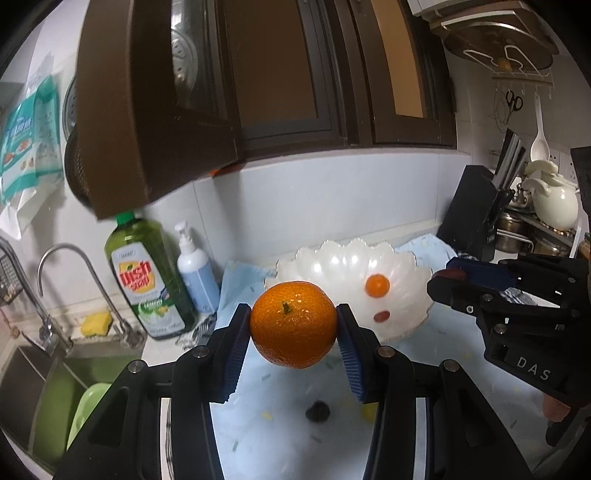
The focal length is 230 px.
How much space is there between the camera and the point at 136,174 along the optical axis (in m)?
0.107

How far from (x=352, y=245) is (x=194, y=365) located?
0.437 m

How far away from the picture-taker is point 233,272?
43.8 centimetres

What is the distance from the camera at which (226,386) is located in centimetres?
6.3

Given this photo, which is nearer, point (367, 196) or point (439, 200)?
point (367, 196)

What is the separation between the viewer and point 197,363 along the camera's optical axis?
0.065 meters

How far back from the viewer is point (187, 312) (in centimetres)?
37.2

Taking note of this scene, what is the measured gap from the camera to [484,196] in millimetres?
350

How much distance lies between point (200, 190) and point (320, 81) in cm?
41.2

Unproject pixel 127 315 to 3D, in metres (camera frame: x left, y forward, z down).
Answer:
(0.382, 0.410, 0.149)

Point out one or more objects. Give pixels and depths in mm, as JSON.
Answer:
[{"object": "blurred dark berry", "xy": [318, 410], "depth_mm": 212}, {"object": "small orange kumquat", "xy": [377, 285], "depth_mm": 377}, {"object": "pale blue cloth", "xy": [452, 335], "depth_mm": 277}, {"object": "round orange mandarin", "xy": [294, 324], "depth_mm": 94}, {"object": "small reddish oval fruit", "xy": [381, 316], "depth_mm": 331}, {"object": "white scalloped bowl", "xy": [332, 259], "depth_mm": 466}]

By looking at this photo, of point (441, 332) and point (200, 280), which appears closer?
point (441, 332)

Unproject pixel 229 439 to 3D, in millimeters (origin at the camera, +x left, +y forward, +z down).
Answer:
(76, 193, 225)

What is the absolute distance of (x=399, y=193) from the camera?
1.600 ft

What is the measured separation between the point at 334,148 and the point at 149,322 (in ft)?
1.733

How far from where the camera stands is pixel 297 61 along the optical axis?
42.8 cm

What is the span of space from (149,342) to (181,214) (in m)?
0.261

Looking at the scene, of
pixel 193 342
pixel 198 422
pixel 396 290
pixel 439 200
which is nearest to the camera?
pixel 198 422
